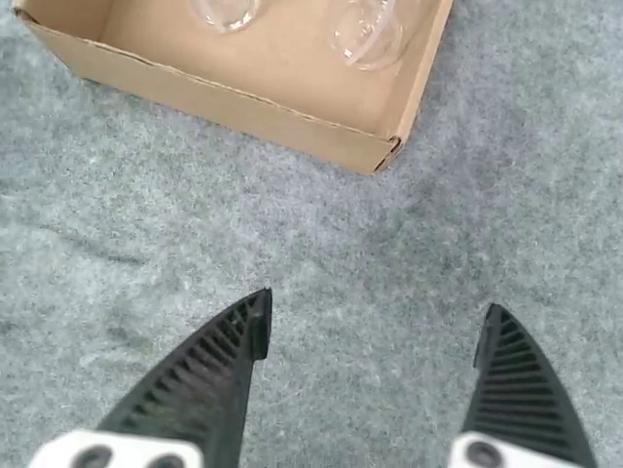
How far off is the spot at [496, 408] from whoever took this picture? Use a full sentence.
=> The spot at [496, 408] sits 8.8 centimetres from the camera.
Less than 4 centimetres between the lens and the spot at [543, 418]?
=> no
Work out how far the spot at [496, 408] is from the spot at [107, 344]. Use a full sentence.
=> The Euclidean distance from the spot at [496, 408] to the spot at [107, 344] measures 17.6 centimetres.
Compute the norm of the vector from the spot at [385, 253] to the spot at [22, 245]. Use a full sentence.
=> Going straight from the spot at [385, 253] to the spot at [22, 245] covers 17.0 centimetres.
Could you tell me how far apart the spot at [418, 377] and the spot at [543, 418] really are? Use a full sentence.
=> The distance from the spot at [418, 377] to the spot at [543, 418] is 12.7 centimetres.
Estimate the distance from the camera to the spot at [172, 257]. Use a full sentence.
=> From the lens, the spot at [172, 257] is about 21.0 centimetres away.
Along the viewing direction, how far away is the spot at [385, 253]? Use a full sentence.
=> In camera coordinates, the spot at [385, 253] has a depth of 21.2 centimetres.
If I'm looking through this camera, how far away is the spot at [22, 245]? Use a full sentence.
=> The spot at [22, 245] has a depth from the camera of 20.5 centimetres.
